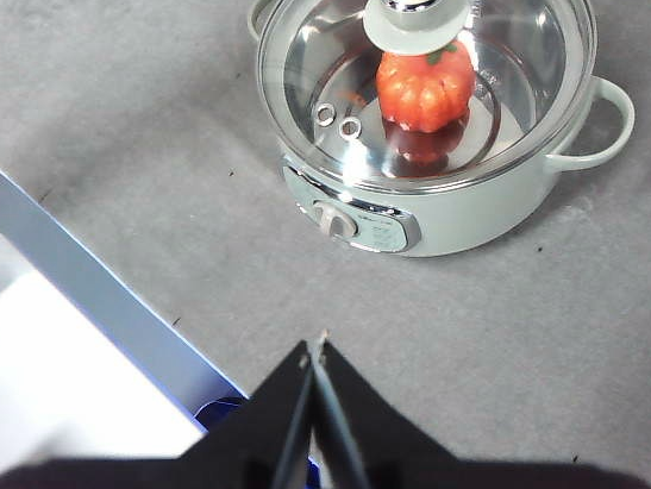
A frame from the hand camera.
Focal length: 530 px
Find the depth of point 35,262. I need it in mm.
588 millimetres

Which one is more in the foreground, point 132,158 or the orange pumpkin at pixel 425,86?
the orange pumpkin at pixel 425,86

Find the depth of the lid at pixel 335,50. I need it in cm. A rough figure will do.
48 centimetres

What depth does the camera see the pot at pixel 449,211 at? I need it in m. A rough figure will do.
0.37 metres

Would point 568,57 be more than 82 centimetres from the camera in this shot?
no

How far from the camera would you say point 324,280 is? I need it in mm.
485 millimetres

